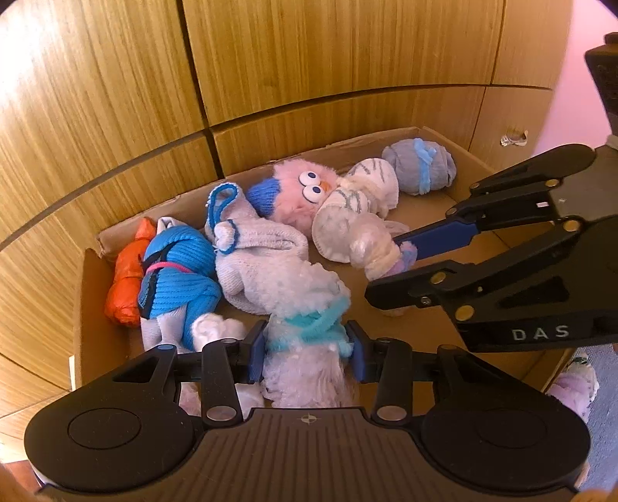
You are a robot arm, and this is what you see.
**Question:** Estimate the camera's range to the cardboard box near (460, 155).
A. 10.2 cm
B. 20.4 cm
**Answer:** B

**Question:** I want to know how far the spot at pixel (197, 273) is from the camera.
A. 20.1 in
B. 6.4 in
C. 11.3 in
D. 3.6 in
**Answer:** B

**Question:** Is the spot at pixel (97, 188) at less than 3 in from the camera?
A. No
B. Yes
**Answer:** A

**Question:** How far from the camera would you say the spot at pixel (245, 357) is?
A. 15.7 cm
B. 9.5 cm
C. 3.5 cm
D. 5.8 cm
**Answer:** B

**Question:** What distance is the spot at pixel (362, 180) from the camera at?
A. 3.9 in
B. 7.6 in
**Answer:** B

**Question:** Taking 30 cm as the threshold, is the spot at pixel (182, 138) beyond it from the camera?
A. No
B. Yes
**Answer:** A

